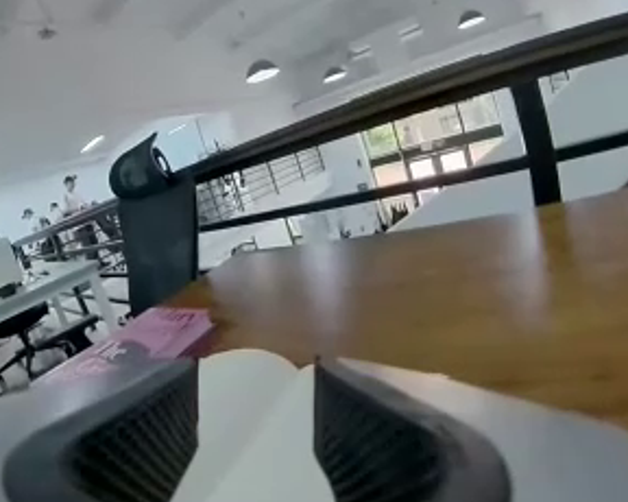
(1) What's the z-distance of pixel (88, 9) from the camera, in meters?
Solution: approximately 2.86 m
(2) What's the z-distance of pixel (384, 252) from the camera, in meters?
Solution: approximately 0.60 m
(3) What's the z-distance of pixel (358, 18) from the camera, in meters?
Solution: approximately 4.92 m
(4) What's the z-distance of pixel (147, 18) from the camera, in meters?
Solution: approximately 3.60 m
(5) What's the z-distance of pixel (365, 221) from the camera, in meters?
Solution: approximately 7.88 m
